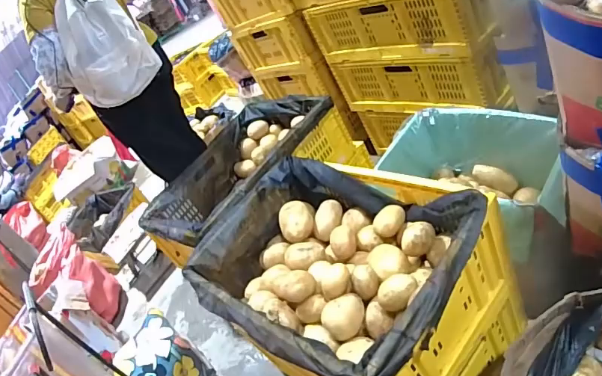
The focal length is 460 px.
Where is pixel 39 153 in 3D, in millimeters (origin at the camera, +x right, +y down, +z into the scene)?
(-2779, -491, 4285)

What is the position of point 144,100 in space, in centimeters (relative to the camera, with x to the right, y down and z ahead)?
(-58.4, -33.6, 161.4)

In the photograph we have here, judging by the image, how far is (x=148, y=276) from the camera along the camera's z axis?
6.963 ft

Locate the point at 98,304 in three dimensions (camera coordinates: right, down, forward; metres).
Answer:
(-0.959, 0.476, 1.938)

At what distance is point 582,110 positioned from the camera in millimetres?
571

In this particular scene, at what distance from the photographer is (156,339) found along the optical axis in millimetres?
1391

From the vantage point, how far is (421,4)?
4.071 feet

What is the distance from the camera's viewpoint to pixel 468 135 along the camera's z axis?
1220 millimetres

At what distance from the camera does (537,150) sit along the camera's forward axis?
3.574 ft

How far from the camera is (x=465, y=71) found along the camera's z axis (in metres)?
1.303

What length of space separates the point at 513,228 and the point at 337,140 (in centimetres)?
75.5

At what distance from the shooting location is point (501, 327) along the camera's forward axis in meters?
0.890

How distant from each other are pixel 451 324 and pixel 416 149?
647 millimetres

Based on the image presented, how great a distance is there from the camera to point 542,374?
71.7cm
